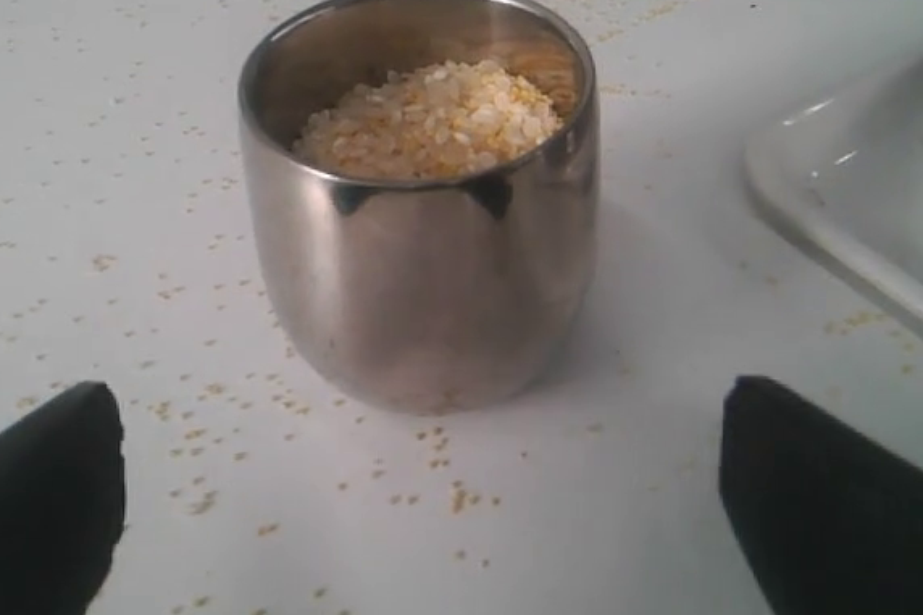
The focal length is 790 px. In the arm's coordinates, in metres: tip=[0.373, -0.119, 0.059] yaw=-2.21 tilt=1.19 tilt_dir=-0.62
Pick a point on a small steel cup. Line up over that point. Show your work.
Small steel cup: pixel (430, 296)
Going straight down, the gripper lands at: (429, 586)
Offset right in the image ≈ 0.002 m
Offset up in the image ≈ 0.031 m
Image right, in the arm's axes = (cos(yaw), sin(yaw)) = (cos(-2.21), sin(-2.21)) = (-0.597, -0.803)
Image up, in the arm's axes = (-sin(yaw), cos(yaw)) = (0.803, -0.597)
Move = offset right × image right + offset up × image up = 0.002 × (-0.597, -0.803) + 0.031 × (0.803, -0.597) = (0.024, -0.020) m
New position = tip + move = (0.373, -0.119) + (0.024, -0.020) = (0.397, -0.139) m
Distance to move = √(0.024² + (-0.020)²) = 0.031 m
Already lined up (within 0.02 m)? 0.031 ≥ 0.02, so no
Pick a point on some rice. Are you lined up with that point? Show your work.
Rice: pixel (451, 118)
Going straight down, the gripper lands at: (429, 586)
Offset right in the image ≈ 0.007 m
Offset up in the image ≈ 0.078 m
Image right, in the arm's axes = (cos(yaw), sin(yaw)) = (cos(-2.21), sin(-2.21)) = (-0.597, -0.803)
Image up, in the arm's axes = (-sin(yaw), cos(yaw)) = (0.803, -0.597)
Move = offset right × image right + offset up × image up = 0.007 × (-0.597, -0.803) + 0.078 × (0.803, -0.597) = (0.058, -0.052) m
New position = tip + move = (0.373, -0.119) + (0.058, -0.052) = (0.431, -0.171) m
Distance to move = √(0.058² + (-0.052)²) = 0.078 m
Lined up (within 0.02 m)? 0.078 ≥ 0.02, so no
